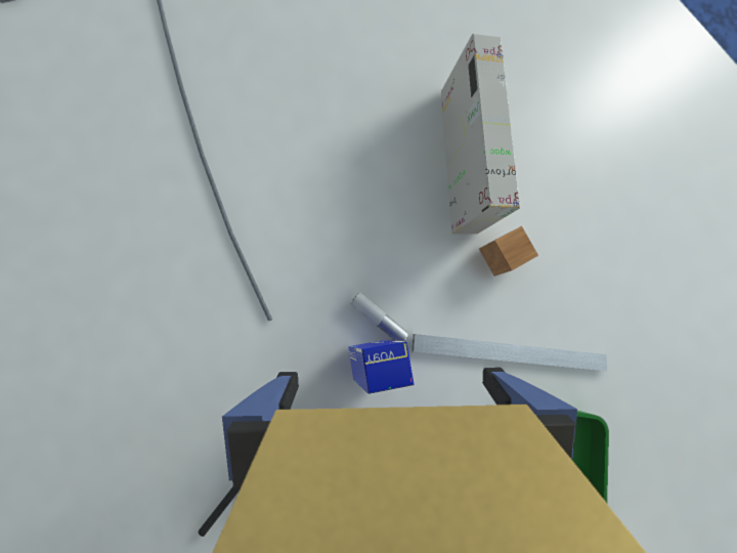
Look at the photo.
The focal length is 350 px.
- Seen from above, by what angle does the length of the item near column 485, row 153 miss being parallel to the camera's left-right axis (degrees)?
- 88°
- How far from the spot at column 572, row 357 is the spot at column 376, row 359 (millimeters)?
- 170 millimetres
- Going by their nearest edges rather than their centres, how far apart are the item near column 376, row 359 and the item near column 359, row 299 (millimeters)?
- 4 millimetres
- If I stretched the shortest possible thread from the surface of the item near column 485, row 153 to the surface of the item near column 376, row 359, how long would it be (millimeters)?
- 96 millimetres
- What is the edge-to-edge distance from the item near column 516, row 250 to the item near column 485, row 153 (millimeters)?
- 10 millimetres
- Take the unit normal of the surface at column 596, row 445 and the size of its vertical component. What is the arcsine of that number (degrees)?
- 1°
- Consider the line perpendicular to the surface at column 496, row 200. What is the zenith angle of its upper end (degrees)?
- 0°
